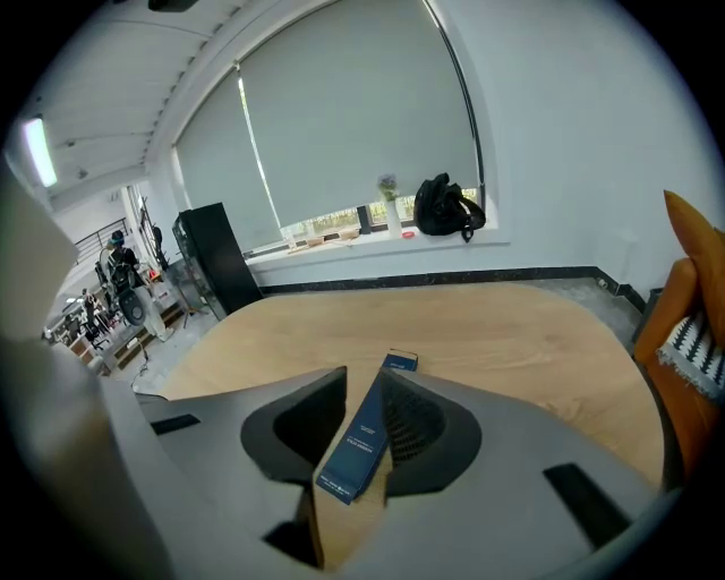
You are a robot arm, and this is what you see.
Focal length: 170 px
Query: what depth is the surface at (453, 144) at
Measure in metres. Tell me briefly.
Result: The surface at (453, 144) has a depth from the camera of 0.838m.
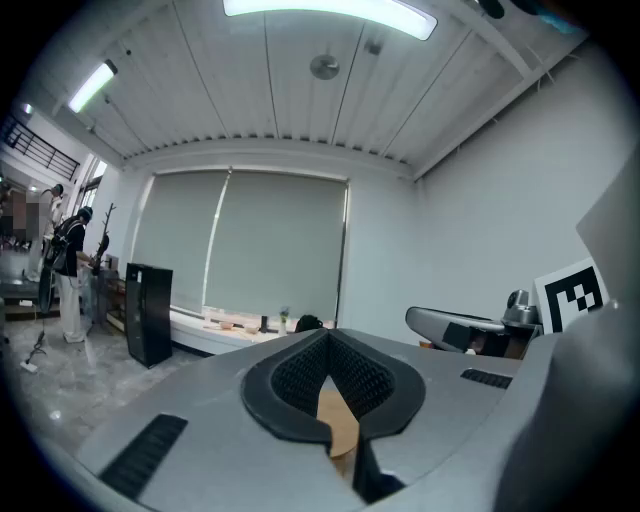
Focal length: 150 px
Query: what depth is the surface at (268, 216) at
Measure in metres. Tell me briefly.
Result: The surface at (268, 216) has a depth from the camera of 1.840m.
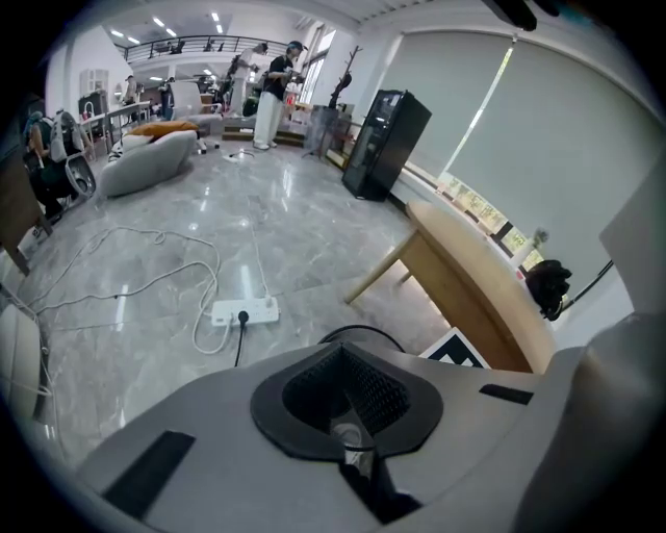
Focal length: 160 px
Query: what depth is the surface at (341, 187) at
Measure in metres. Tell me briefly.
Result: The surface at (341, 187) has a depth from the camera of 1.571m.
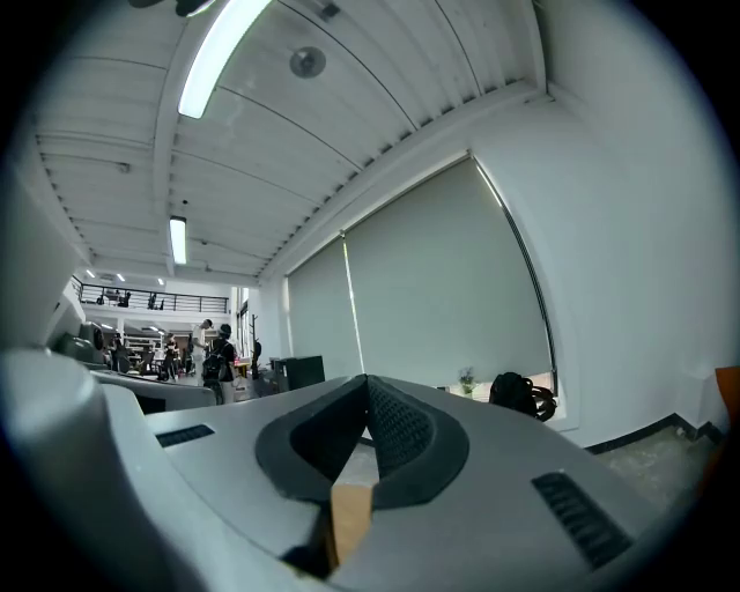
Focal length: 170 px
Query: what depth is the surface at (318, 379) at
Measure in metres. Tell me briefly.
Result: The surface at (318, 379) has a depth from the camera of 1.632m.
